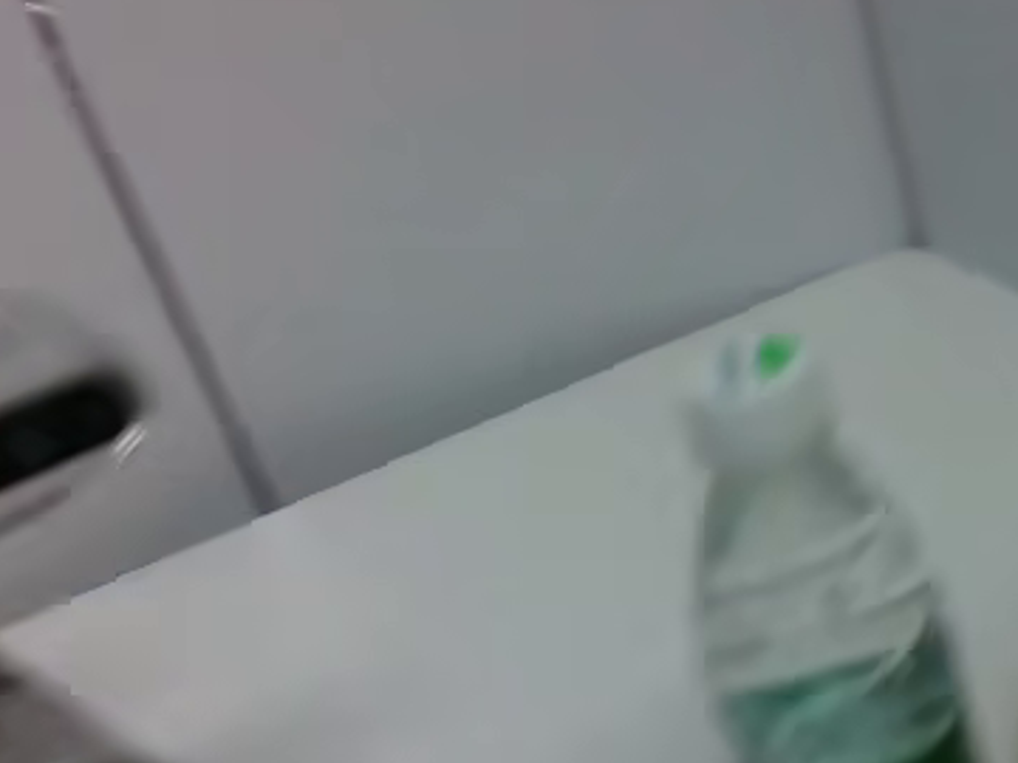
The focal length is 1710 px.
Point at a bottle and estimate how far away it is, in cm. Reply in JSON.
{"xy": [846, 696], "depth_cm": 38.1}
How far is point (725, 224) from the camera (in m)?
0.86
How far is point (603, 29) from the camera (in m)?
0.80
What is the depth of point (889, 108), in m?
0.85
